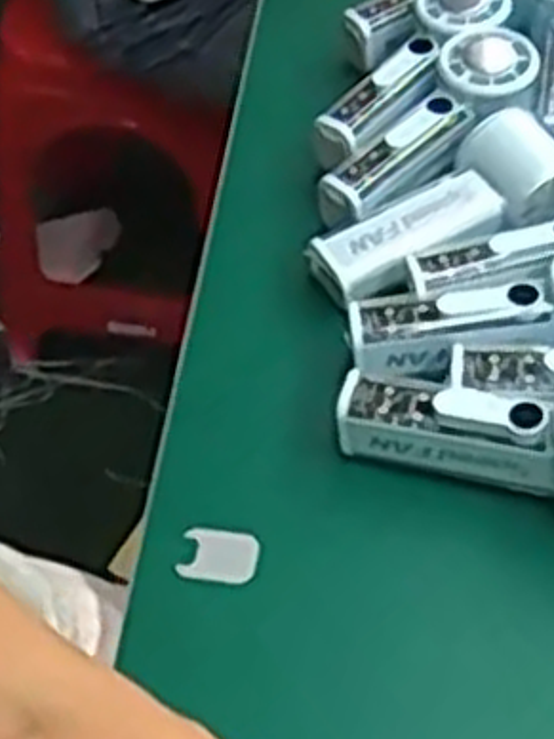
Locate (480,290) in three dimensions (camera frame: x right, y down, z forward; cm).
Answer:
(9.9, -3.9, 63.0)

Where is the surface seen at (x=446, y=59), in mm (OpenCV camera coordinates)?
(97, -177, 732)

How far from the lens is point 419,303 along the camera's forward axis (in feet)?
2.099

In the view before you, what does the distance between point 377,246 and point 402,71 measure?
5.01 inches

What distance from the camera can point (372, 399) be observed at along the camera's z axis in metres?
0.601

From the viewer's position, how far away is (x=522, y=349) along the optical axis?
0.620 meters

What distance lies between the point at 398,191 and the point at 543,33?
6.37 inches

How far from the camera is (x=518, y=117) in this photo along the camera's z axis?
71.1 cm

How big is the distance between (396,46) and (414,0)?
3.3 cm

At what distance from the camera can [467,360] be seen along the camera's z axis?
0.619m

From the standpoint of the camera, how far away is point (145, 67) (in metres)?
1.236

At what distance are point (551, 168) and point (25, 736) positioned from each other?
51.7 cm

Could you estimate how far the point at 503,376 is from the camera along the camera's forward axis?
2.014 ft

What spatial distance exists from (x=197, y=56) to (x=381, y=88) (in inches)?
20.11

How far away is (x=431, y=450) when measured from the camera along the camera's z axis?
59.4 centimetres

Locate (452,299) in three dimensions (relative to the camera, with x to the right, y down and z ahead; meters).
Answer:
(0.085, -0.034, 0.633)

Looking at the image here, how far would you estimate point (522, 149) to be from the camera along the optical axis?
69.7 cm

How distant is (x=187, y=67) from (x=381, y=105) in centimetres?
54.4
